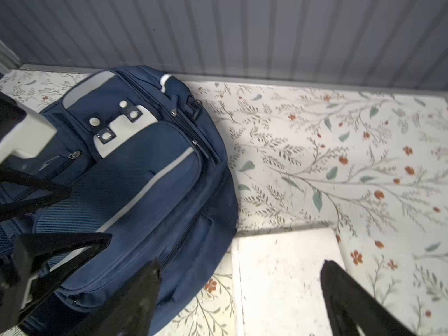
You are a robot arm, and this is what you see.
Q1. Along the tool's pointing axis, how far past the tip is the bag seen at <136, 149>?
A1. 22.9 centimeters.

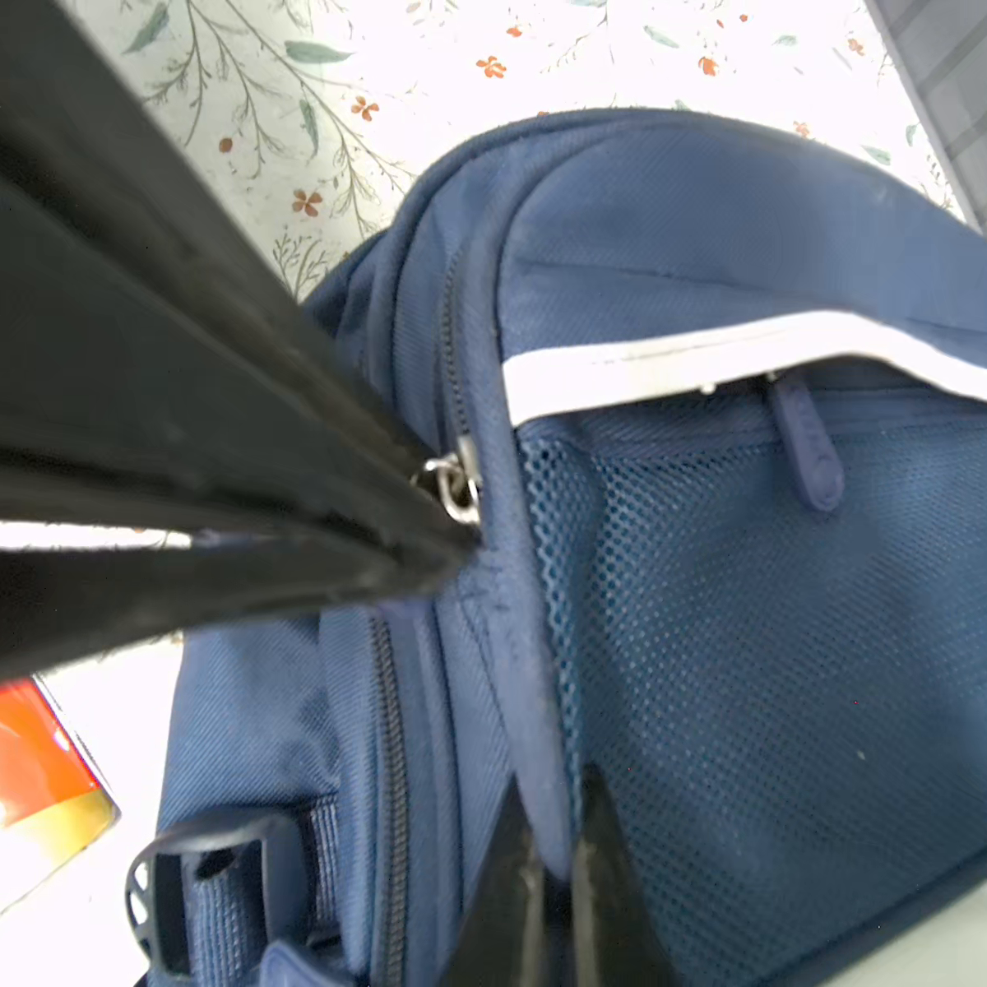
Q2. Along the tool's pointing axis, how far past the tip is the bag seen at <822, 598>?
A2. 3.5 centimeters.

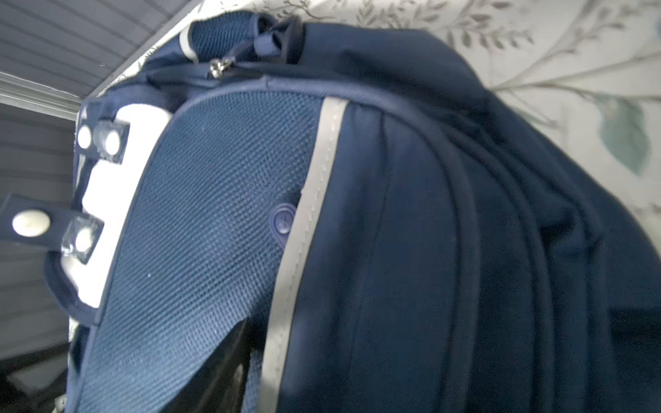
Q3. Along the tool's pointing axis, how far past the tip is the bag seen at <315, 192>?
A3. 1.8 centimeters.

